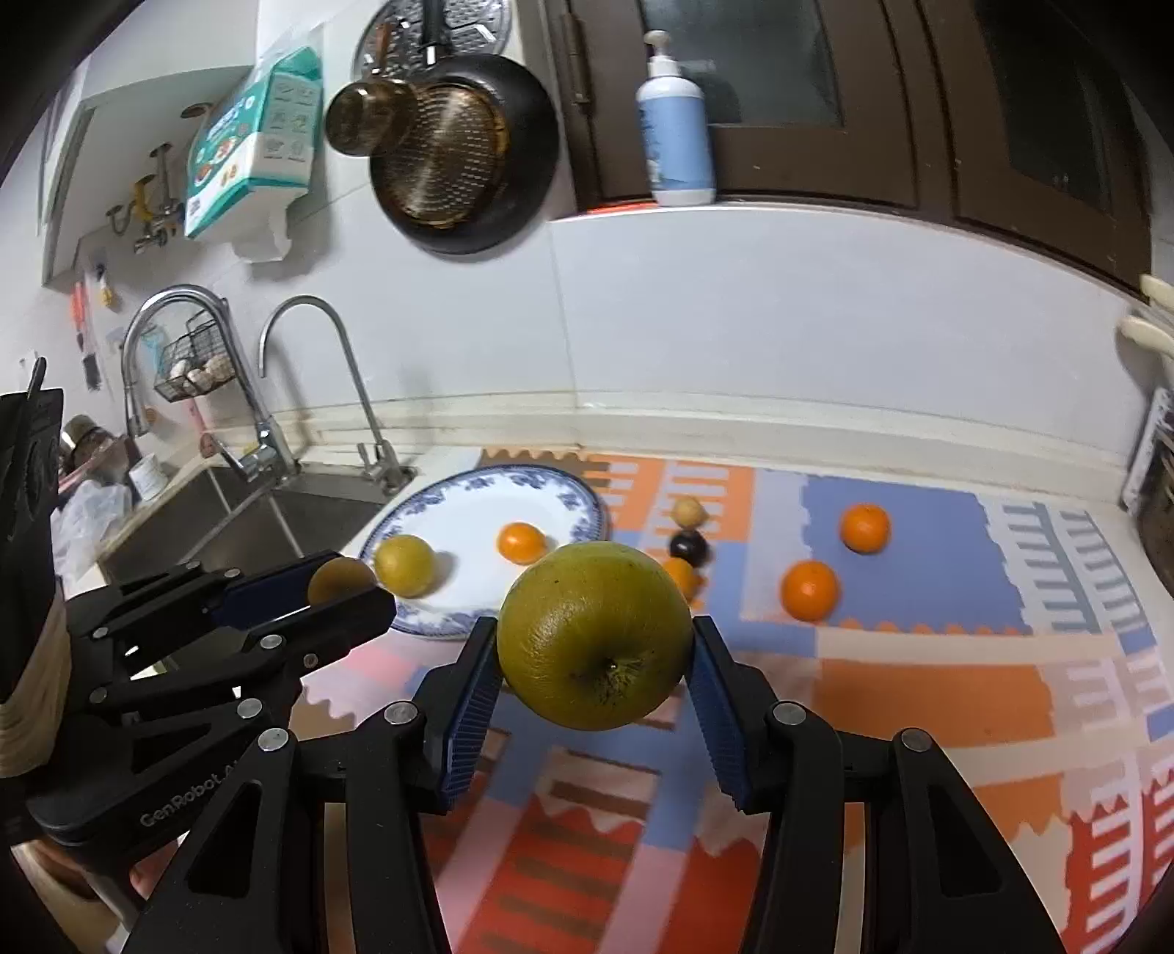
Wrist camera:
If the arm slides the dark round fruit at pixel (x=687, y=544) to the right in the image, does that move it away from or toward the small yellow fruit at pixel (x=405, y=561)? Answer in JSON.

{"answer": "away from"}

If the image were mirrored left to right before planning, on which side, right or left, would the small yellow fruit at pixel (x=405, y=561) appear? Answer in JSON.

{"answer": "right"}

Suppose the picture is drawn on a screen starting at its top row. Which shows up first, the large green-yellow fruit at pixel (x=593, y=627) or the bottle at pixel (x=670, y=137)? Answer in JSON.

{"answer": "the bottle"}

